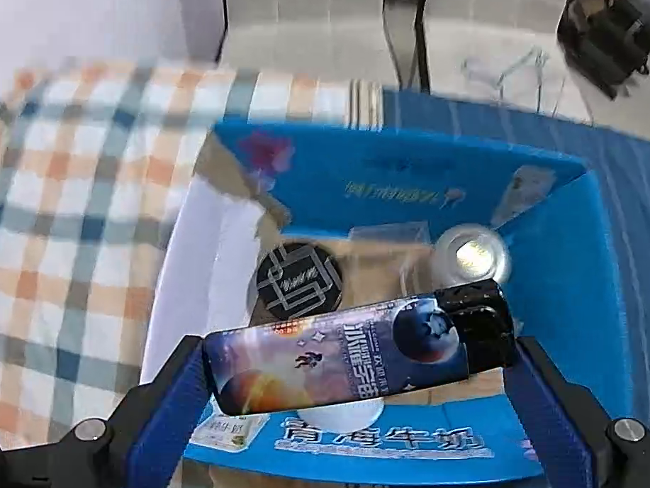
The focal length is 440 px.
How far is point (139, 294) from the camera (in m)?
0.377
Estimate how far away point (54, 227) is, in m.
0.394
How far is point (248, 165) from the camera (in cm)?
36.3
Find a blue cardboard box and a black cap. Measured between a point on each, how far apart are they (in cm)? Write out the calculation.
Blue cardboard box: pixel (567, 235), depth ≈ 34.9 cm
Black cap: pixel (300, 280), depth ≈ 36.1 cm
Gap across the image ≈ 23.4 cm
Depth gap = 36.1 - 34.9 = 1.2 cm
Total distance = sqrt(gap across the image^2 + depth gap^2) = sqrt(23.4^2 + 1.2^2) = 23.4 cm
